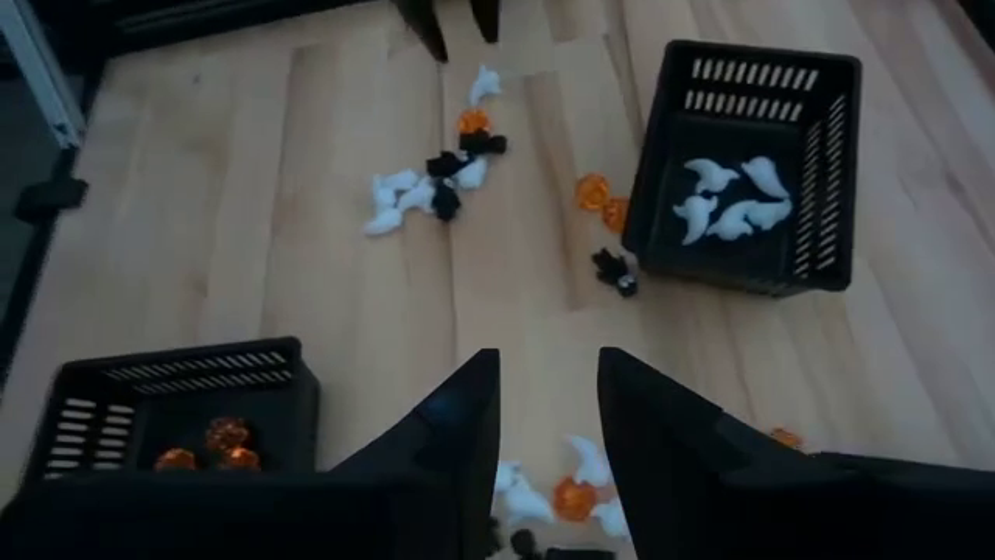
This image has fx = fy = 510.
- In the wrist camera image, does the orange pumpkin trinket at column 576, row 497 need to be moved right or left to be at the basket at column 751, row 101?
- Right.
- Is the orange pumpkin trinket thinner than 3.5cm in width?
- Yes.
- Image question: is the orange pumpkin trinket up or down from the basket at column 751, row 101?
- Down.
